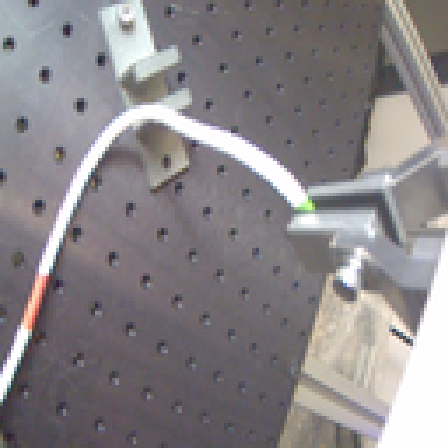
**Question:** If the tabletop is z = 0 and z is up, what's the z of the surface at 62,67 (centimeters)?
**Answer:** 0.0 cm

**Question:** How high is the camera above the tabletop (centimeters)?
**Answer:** 20.7 cm

